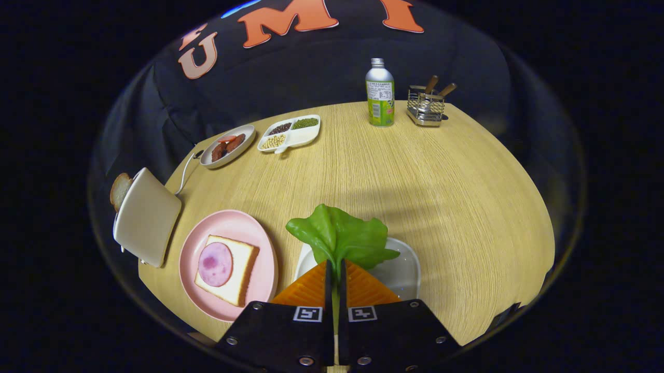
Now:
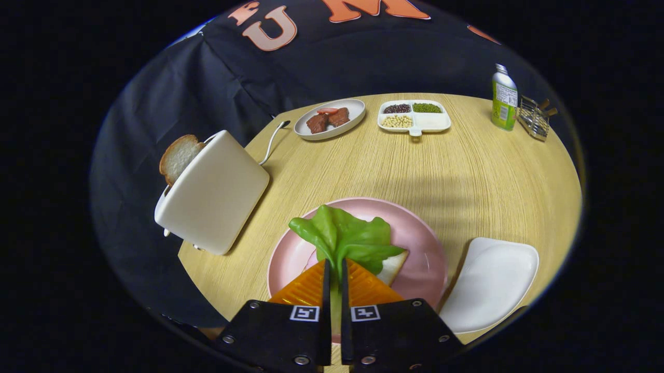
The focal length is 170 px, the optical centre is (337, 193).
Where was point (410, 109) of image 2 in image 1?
[289, 127]
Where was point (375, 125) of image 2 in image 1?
[257, 148]
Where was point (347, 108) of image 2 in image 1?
[244, 134]
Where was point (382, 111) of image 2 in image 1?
[267, 133]
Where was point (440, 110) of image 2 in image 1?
[316, 122]
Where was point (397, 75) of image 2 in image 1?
[294, 94]
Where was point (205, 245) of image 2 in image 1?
[147, 259]
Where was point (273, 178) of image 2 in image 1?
[184, 204]
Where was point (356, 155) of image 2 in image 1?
[237, 177]
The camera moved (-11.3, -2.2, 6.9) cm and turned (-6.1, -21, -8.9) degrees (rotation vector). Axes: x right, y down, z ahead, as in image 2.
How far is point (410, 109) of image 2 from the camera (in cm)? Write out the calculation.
In image 1: (289, 127)
Lens distortion: too large to triangulate
Estimated depth ≈ 33.6 cm
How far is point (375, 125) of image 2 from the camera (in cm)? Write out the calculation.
In image 1: (257, 148)
Lens distortion: too large to triangulate
Estimated depth ≈ 35.3 cm
